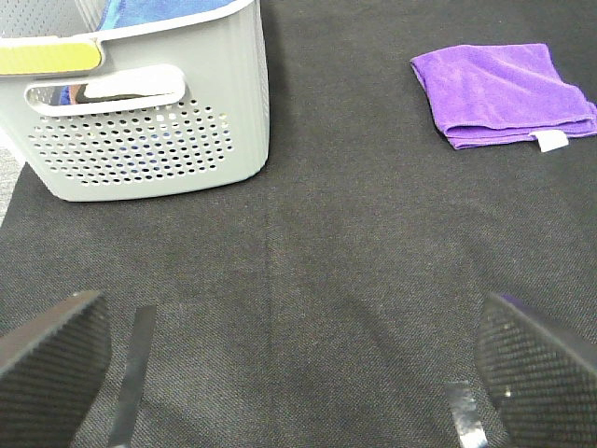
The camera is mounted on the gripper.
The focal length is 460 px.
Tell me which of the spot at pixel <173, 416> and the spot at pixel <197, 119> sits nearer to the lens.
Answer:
The spot at pixel <173, 416>
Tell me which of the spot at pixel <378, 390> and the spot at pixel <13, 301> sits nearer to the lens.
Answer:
The spot at pixel <378, 390>
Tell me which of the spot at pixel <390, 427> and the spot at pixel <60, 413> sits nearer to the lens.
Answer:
The spot at pixel <60, 413>
